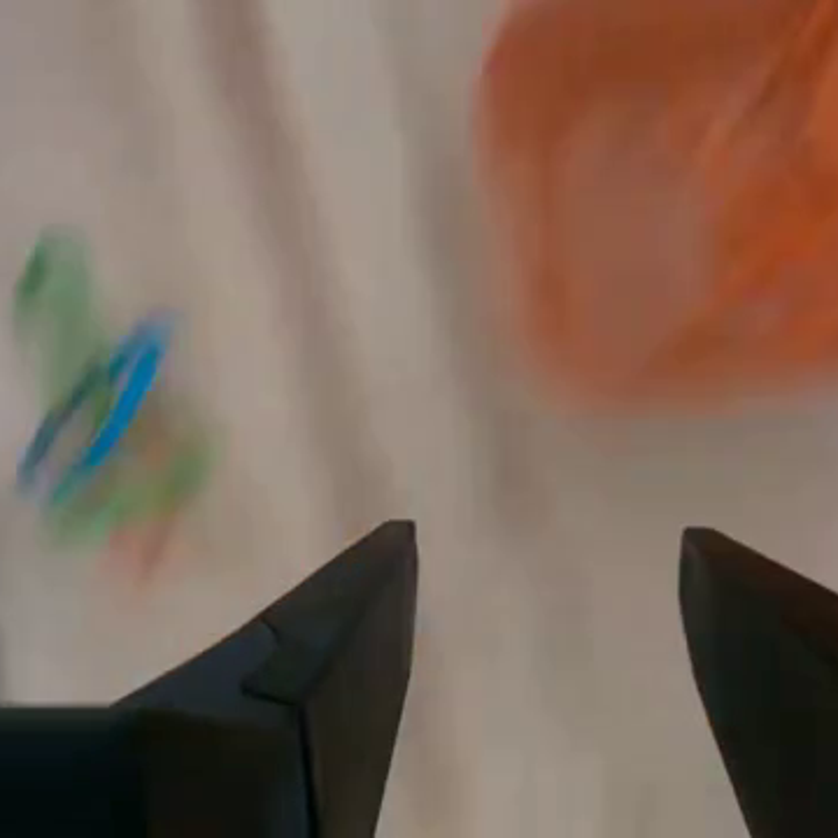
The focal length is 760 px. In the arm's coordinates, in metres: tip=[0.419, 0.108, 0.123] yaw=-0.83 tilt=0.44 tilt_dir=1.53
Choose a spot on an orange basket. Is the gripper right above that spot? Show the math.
Orange basket: pixel (825, 187)
Spot straight below the gripper: (650, 464)
Error right in the image ~ 0.045 m
Error up in the image ~ 0.078 m
Image right, in the arm's axes = (cos(yaw), sin(yaw)) = (cos(-0.83), sin(-0.83)) = (0.675, -0.738)
Image up, in the arm's axes = (-sin(yaw), cos(yaw)) = (0.738, 0.675)
Move = error right * image right + error up * image up = 0.045 * (0.675, -0.738) + 0.078 * (0.738, 0.675) = (0.088, 0.019) m
New position = tip + move = (0.419, 0.108) + (0.088, 0.019) = (0.507, 0.127) m
Length of the move = sqrt(0.088**2 + 0.019**2) = 0.090 m
Lined up (within 0.02 m)? 0.090 >= 0.02, so no
